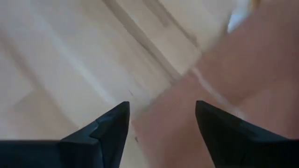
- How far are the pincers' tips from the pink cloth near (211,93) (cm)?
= 9.5
